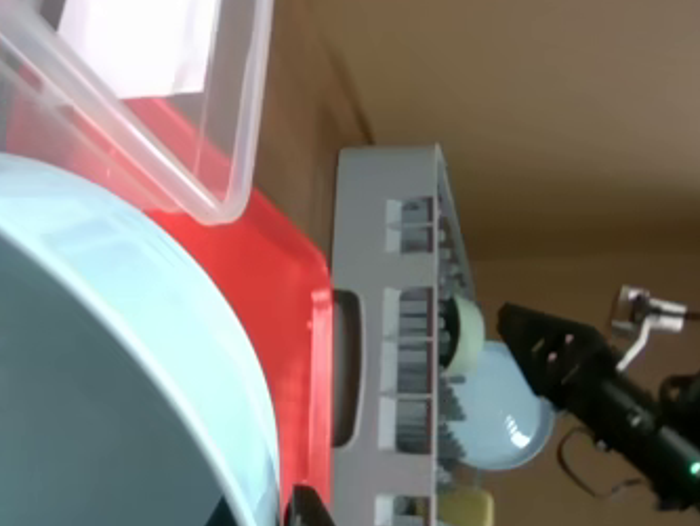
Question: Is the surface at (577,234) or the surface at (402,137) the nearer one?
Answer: surface at (402,137)

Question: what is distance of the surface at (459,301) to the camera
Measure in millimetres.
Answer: 856

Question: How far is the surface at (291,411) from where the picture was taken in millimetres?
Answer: 529

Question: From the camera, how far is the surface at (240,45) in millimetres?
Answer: 212

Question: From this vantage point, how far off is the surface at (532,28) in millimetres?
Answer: 683

